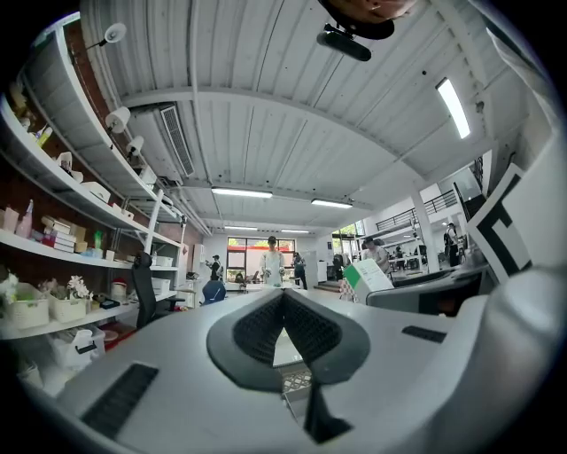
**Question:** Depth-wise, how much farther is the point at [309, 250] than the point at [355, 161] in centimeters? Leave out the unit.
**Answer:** 344

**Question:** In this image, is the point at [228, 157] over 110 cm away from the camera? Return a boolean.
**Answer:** true

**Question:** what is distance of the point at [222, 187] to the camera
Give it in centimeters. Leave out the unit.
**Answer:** 243

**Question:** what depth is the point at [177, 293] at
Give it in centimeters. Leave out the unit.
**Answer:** 179

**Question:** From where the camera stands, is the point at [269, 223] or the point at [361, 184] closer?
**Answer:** point at [361, 184]

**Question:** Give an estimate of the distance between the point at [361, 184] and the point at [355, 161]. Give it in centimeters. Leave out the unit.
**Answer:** 94

